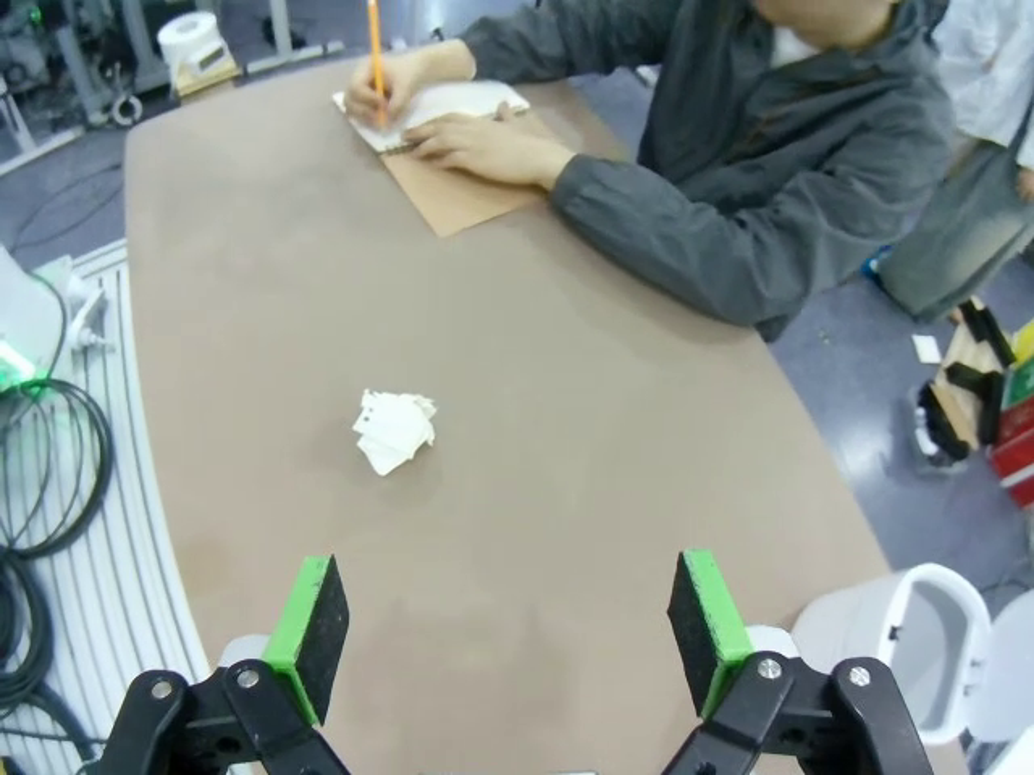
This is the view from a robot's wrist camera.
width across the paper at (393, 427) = 6cm.
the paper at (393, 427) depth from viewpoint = 45cm.
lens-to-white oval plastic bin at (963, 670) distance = 33cm.
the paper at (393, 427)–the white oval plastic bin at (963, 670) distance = 50cm.
